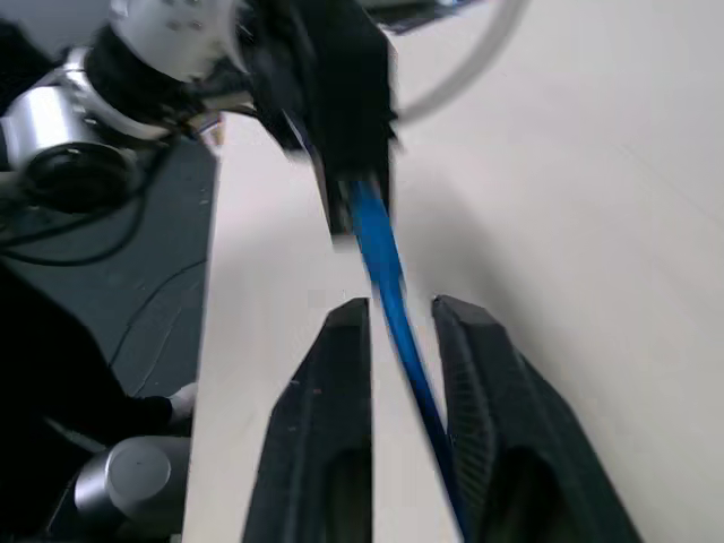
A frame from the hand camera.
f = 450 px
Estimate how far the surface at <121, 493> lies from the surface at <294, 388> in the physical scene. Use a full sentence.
The straight-line distance between the surface at <294, 388> and the surface at <121, 493> is 41.4 centimeters.
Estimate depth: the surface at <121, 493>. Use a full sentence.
Along the camera's viewing axis, the surface at <121, 493> is 38.7 centimeters out.
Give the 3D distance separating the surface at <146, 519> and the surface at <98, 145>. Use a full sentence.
The surface at <98, 145> lies at a distance from the surface at <146, 519> of about 32.8 centimeters.
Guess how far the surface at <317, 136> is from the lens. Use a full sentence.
From where the picture was taken, the surface at <317, 136> is about 13.0 centimeters away.
